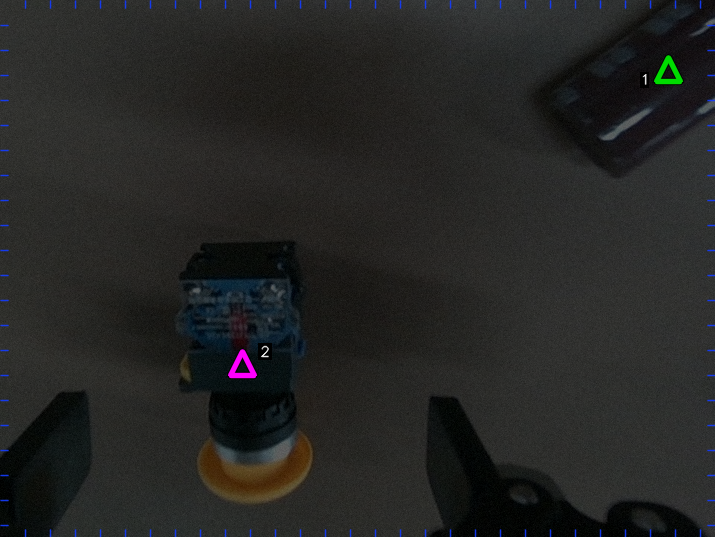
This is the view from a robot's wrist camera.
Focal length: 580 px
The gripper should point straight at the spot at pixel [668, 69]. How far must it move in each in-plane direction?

10.4 centimetres right, 9.4 centimetres up

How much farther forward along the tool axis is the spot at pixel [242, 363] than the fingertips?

1.3 centimetres

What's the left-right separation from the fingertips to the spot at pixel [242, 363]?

0.7 centimetres left

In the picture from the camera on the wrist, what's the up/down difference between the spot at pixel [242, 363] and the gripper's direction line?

0.9 centimetres up

